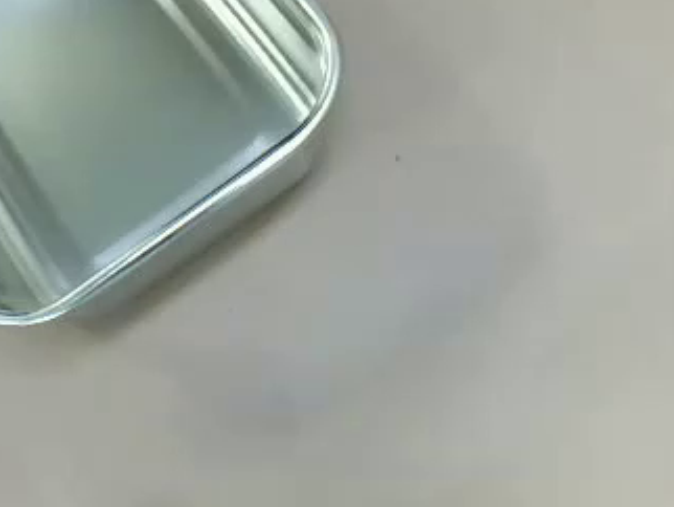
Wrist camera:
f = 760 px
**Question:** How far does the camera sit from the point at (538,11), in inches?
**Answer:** ~10.2in.

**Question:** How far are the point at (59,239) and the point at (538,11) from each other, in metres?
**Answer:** ~0.187m.

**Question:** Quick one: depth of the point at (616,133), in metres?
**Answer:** ~0.250m.

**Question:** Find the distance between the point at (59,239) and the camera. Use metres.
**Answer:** ~0.247m.

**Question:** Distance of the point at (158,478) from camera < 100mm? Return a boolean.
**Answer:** False

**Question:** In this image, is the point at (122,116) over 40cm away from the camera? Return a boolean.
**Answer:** False

